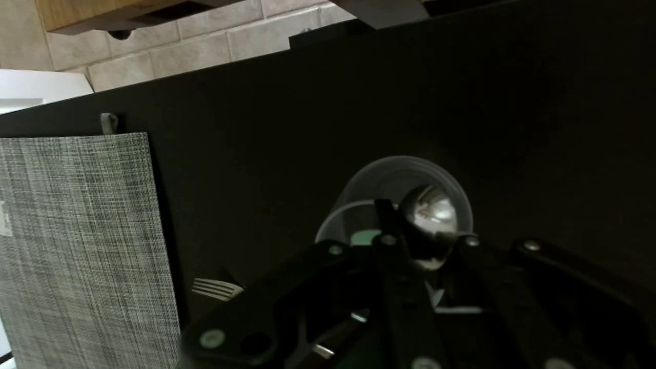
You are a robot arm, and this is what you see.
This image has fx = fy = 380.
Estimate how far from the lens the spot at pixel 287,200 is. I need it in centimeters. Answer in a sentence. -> It's about 32.8 cm away.
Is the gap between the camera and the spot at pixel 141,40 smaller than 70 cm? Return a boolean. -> False
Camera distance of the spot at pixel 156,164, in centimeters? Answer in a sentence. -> I'd estimate 37.4 cm.
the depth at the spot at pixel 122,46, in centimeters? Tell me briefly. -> Maybe 130.3 cm.
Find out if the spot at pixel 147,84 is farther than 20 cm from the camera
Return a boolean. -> True
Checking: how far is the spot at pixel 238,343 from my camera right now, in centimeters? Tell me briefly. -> About 8.4 cm from the camera.
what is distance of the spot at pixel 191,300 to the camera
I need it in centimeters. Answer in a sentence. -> That's 40.2 cm.
